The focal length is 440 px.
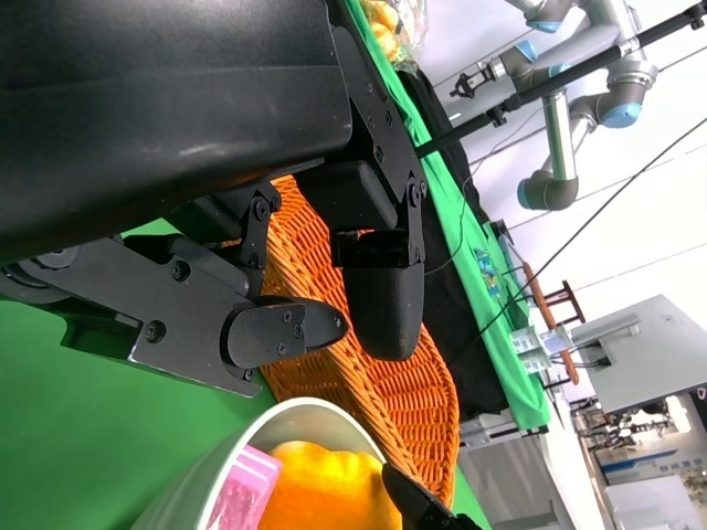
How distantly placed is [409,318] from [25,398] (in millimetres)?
180

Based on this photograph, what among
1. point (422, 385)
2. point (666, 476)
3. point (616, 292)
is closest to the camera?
point (422, 385)

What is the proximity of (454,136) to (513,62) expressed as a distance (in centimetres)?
67.7

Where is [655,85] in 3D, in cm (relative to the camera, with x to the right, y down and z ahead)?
(116.0, -71.0, 168.8)

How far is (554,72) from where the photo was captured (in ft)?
4.243

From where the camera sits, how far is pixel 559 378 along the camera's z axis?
1107 millimetres

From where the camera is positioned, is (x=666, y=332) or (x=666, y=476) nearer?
(x=666, y=332)

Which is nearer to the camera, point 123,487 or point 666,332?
point 123,487

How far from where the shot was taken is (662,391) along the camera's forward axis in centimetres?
115.0

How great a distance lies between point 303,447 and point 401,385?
232 millimetres

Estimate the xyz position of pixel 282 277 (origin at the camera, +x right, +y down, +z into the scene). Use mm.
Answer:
(-51, 8, 283)

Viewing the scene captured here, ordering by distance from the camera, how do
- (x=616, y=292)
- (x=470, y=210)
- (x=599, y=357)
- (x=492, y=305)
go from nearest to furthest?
(x=492, y=305), (x=470, y=210), (x=599, y=357), (x=616, y=292)

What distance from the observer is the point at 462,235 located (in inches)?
37.79

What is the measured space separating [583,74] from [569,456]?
1089 mm

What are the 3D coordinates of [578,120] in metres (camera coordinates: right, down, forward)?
(0.786, -0.525, 1.561)

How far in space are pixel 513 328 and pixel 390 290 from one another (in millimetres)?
1011

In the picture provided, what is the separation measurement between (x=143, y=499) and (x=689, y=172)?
2.150 m

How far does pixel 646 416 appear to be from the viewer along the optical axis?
4.728 metres

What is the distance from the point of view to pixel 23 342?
20.3 centimetres

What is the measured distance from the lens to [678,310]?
1.391 metres

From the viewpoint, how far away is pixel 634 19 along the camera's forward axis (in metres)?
1.440

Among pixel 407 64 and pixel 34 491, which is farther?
pixel 407 64

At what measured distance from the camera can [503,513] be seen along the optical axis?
281.6 cm
